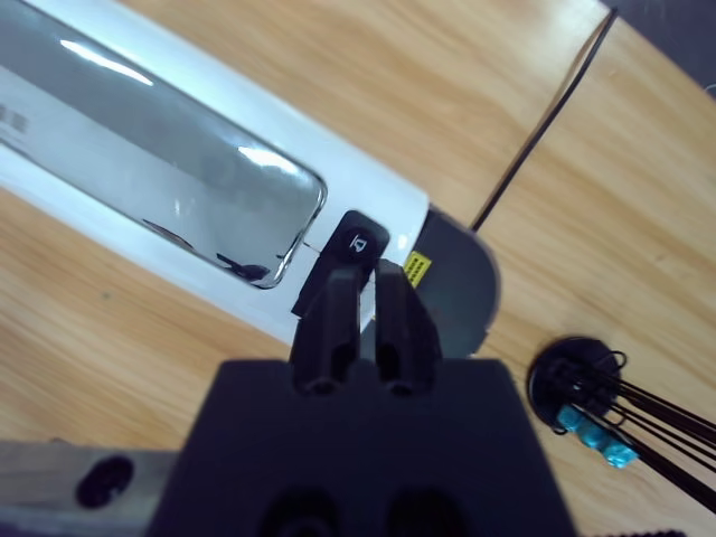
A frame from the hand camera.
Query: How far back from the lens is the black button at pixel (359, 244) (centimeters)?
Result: 12.9
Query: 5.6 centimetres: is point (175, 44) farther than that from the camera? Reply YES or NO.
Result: YES
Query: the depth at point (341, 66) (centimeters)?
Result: 32.4
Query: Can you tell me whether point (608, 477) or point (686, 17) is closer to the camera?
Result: point (608, 477)
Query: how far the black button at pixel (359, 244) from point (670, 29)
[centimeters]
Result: 165.2
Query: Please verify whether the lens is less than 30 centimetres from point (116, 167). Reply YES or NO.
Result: YES
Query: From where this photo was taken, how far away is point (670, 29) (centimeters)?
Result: 107.4
